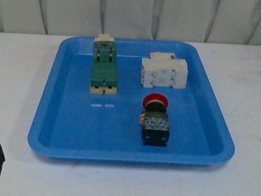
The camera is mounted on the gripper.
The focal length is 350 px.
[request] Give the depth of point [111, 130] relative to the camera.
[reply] about 50cm
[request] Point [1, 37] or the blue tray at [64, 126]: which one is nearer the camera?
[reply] the blue tray at [64, 126]
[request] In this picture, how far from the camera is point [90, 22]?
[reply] about 71cm
